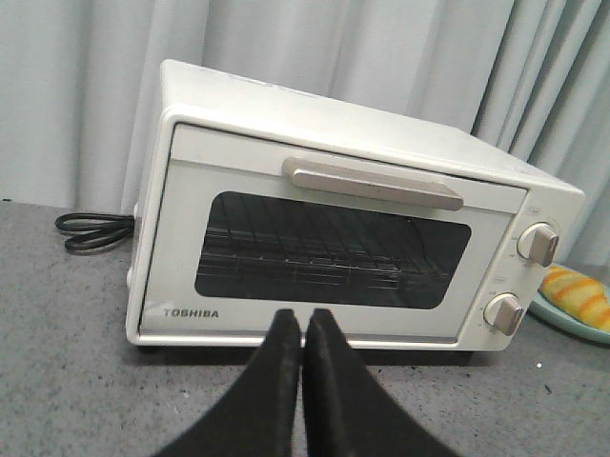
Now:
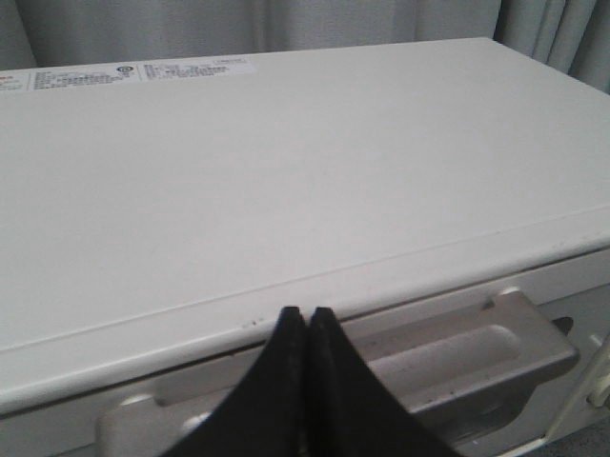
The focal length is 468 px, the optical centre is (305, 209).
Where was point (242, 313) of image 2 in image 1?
[324, 145]
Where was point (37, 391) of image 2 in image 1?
[261, 138]
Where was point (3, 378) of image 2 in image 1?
[250, 132]
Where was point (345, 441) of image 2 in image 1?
on the gripper
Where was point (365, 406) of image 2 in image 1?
on the gripper
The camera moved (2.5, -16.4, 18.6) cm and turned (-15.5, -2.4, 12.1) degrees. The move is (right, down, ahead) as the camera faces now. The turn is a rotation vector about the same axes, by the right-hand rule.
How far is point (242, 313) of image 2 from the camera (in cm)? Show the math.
Match in image 1: (324, 145)
Lens distortion: small
Without the rotation = (324, 145) rotated by (15.5, 2.4, -12.1) degrees = (317, 3)
Disparity in y = 3 - 313 = -310 px
Pixels from centre = 3 - 209 = -206 px
Depth = (focal length * move down - pixels from centre * move ahead) / disparity = (468 * (-16.4) - (-206) * 18.6) / (-310) = (-7675.2 - (-3831.6)) / (-310) = -3843.6 / (-310) = 12.4 cm
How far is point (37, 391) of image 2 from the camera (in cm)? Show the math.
Match in image 1: (261, 138)
Lens distortion: small
Without the rotation = (261, 138) rotated by (15.5, 2.4, -12.1) degrees = (249, 11)
Disparity in y = 11 - 391 = -380 px
Pixels from centre = 11 - 209 = -198 px
Depth = (focal length * move down - pixels from centre * move ahead) / disparity = (468 * (-16.4) - (-198) * 18.6) / (-380) = (-7675.2 - (-3682.8)) / (-380) = -3992.4 / (-380) = 10.5 cm
